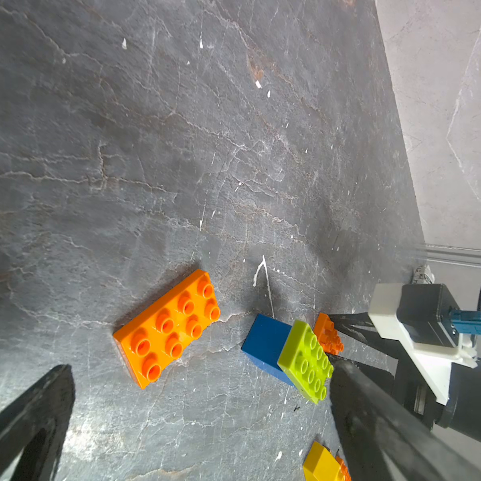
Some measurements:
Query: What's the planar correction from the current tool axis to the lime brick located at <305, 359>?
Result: Right: 71 millimetres, then down: 69 millimetres.
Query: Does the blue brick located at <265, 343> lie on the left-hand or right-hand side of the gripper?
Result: Right.
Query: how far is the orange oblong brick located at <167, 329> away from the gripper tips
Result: Roughly 57 millimetres.
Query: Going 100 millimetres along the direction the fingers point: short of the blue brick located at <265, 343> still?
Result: No.
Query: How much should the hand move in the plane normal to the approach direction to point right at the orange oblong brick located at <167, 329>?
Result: Left: 19 millimetres, then down: 25 millimetres.
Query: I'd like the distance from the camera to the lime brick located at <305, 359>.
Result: Roughly 183 millimetres.
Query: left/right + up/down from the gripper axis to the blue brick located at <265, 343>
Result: Right: 50 millimetres, then down: 78 millimetres.
